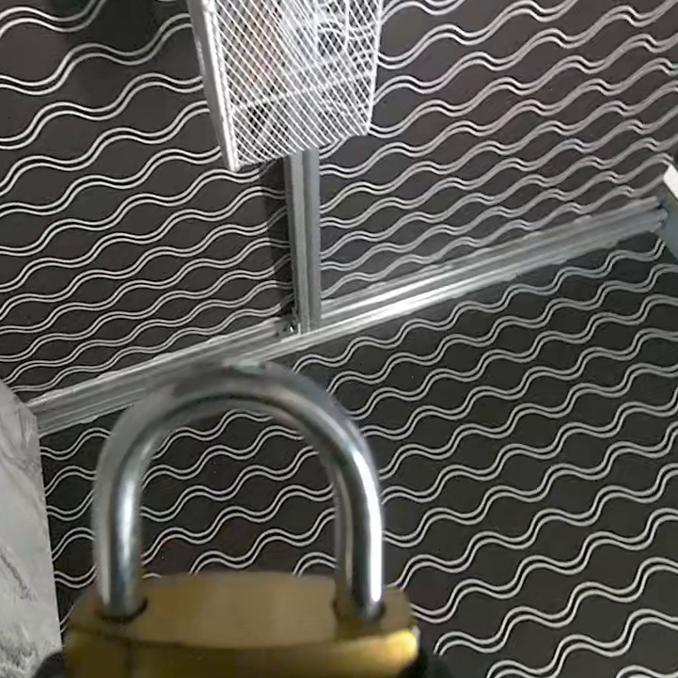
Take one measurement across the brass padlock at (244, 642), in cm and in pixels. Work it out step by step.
Real size ≈ 4.6 cm
Edge pixels: (65, 642), (417, 642)
Size in pixels = 417 - 65 = 352 px
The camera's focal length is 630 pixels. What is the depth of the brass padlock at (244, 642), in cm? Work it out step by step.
Depth = focal length * real size / size in pixels = 630 * 4.6 / 352 = 8.2 cm
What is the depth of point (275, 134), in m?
0.445
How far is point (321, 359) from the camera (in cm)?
90.7
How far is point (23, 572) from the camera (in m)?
0.658
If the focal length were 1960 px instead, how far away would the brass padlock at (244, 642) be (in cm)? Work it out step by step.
Depth = focal length * real size / size in pixels = 1960 * 4.6 / 352 = 25.6 cm
